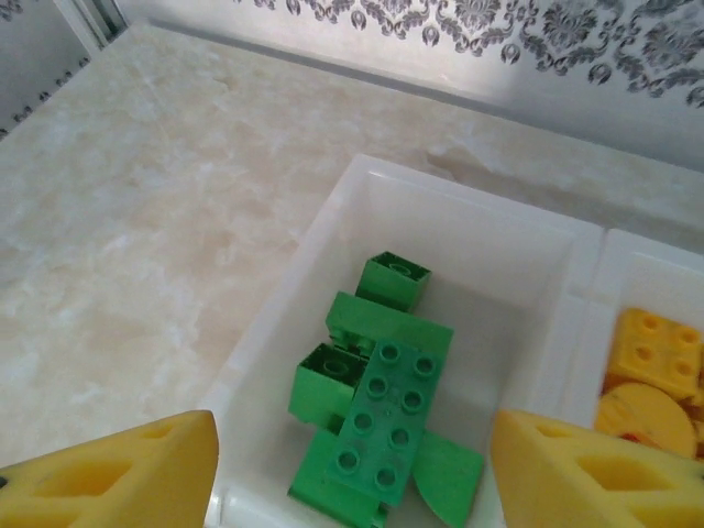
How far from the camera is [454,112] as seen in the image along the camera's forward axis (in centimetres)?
33.5

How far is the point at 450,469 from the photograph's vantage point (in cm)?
18.7

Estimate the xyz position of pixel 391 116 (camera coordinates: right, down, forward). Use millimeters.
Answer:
(30, -120, 340)

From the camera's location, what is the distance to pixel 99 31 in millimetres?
452

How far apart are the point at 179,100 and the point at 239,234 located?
16.1cm

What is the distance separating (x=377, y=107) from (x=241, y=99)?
0.384 feet

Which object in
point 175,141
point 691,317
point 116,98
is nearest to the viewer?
point 691,317

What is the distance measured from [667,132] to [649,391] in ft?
0.639

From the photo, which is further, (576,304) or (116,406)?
(116,406)

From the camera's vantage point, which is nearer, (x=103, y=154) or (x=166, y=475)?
(x=166, y=475)

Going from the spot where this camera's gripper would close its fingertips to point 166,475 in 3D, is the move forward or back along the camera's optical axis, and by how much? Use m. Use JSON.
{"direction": "back", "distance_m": 0.024}

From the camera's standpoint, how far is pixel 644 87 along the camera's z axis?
0.276 metres

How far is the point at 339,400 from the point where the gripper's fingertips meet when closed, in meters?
0.120

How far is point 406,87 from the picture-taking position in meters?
0.358

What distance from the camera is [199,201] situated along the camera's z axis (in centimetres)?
31.6

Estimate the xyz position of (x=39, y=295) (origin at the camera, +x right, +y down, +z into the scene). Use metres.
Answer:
(-0.212, 0.018, 0.289)

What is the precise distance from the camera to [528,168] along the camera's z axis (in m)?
0.303

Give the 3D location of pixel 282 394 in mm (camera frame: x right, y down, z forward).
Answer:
(-34, 61, 211)

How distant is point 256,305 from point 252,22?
0.891ft

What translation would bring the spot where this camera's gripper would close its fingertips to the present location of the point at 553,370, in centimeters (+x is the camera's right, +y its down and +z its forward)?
(7.4, 0.2, 6.6)

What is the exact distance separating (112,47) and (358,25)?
0.255 m

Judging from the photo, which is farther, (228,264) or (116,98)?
(116,98)

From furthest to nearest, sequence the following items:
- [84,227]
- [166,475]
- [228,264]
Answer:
[84,227]
[228,264]
[166,475]

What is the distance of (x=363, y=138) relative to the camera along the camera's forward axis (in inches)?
13.04

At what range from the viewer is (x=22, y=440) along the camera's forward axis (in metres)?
0.243

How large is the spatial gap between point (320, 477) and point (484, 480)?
0.070 metres

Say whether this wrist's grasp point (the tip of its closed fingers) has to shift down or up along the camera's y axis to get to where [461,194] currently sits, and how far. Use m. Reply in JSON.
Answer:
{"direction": "up", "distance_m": 0.070}
